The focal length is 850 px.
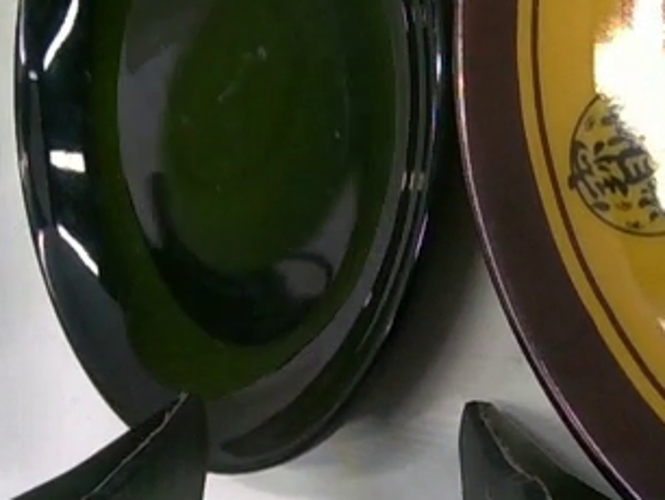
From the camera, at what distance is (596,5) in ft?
0.386

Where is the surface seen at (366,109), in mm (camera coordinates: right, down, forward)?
(6, -25, 157)

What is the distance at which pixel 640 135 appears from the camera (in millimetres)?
116

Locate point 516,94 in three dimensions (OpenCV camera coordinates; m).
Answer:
(0.026, -0.022, 0.122)

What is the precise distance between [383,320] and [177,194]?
86 millimetres

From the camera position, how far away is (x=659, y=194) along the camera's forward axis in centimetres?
11.4

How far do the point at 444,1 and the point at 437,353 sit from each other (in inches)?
2.39

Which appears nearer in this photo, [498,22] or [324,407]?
[498,22]

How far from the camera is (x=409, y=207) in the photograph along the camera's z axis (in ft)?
0.433

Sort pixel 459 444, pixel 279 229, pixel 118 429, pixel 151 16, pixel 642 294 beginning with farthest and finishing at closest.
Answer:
pixel 118 429 > pixel 151 16 > pixel 279 229 > pixel 459 444 > pixel 642 294

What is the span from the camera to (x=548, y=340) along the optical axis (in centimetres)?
11.7

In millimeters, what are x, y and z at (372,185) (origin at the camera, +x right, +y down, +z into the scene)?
(7, -11, 157)

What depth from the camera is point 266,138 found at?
0.593ft

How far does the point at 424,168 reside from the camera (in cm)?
12.8

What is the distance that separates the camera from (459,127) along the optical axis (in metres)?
0.124

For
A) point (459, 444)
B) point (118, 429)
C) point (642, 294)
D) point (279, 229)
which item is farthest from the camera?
point (118, 429)

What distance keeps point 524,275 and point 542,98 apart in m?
0.025

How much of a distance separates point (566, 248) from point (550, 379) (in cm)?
1.9

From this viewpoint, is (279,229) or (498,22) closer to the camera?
(498,22)

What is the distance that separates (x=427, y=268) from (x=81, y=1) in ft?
0.395

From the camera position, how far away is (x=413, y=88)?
0.132 metres

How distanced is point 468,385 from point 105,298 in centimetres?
10.5

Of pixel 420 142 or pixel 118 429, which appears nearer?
pixel 420 142
